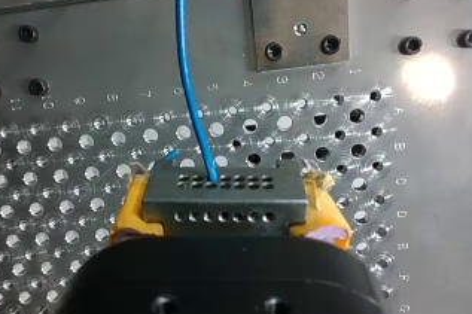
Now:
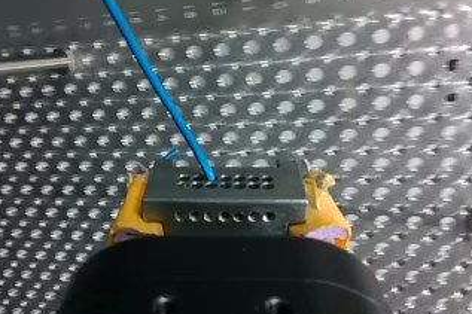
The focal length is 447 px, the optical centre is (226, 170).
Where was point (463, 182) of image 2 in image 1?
hidden
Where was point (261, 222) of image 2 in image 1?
moved
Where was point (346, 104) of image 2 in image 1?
hidden
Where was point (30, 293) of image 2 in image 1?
out of view
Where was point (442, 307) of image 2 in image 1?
out of view
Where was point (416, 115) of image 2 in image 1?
hidden
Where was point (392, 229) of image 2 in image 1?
out of view
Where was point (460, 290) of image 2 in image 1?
out of view
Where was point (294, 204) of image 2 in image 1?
moved
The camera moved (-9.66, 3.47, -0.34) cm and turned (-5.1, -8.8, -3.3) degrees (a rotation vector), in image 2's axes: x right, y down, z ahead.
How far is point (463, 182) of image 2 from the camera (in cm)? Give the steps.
In image 1: hidden, so can't triangulate
Depth ≈ 30.4 cm
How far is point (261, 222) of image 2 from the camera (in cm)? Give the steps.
In image 1: it moved, so can't triangulate
Depth ≈ 11.9 cm
